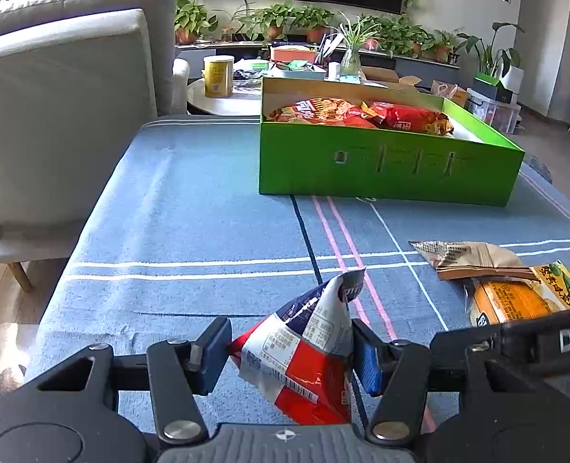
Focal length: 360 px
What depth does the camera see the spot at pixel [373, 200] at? 32.9 centimeters
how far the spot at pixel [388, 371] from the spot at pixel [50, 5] 65.7 centimeters
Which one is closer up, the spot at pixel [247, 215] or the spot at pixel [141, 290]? The spot at pixel [141, 290]
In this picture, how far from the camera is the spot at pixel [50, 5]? 39.9 centimeters
